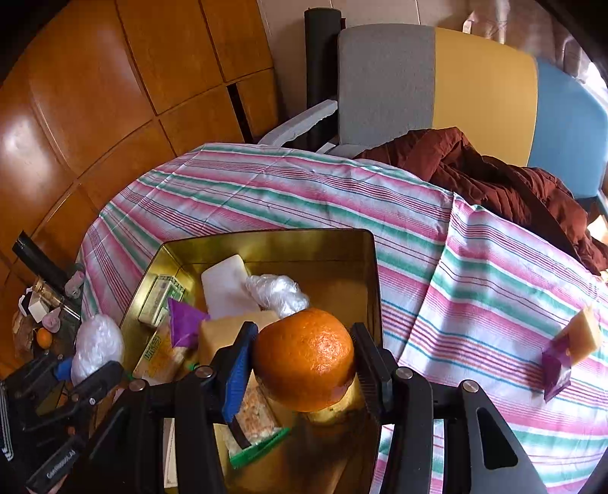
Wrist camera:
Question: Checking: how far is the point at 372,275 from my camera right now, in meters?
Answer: ~0.207 m

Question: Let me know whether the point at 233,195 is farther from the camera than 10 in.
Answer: yes

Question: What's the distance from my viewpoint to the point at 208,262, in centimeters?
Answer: ~30.9 cm

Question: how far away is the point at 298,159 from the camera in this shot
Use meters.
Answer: ~0.440 m

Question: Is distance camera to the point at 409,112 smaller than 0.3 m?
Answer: no

